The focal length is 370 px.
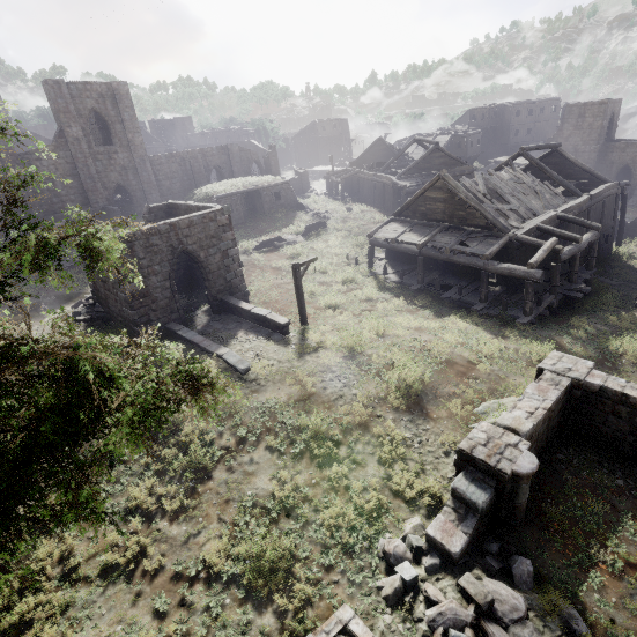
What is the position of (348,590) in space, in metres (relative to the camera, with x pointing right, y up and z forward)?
(0.66, -5.83, 8.23)

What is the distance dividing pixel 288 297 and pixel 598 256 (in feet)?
77.6

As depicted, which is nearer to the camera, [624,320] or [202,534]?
[202,534]

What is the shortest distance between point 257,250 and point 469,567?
82.9 ft

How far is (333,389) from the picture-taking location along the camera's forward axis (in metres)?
13.8

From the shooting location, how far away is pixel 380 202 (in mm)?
38883

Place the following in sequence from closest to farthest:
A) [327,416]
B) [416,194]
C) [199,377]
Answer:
[199,377] < [327,416] < [416,194]

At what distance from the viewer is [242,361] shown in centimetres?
1446

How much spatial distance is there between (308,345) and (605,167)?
155 feet

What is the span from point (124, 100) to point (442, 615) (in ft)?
130

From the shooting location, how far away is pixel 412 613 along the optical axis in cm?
776

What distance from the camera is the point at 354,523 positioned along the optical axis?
944 cm

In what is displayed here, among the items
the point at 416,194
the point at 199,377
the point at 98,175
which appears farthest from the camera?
the point at 98,175

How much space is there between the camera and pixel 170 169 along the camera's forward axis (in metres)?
36.2

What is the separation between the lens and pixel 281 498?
10.1 meters

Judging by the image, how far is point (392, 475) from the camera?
10.9 meters

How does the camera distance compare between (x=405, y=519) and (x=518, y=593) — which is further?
(x=405, y=519)

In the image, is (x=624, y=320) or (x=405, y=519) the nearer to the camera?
(x=405, y=519)

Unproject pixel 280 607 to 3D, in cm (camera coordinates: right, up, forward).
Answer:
(-77, -596, 799)

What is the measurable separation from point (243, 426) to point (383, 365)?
5799mm

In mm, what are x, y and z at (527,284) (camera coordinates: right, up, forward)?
(10209, 1665, 17546)

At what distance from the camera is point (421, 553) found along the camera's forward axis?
8.72 meters

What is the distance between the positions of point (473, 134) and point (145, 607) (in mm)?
59721
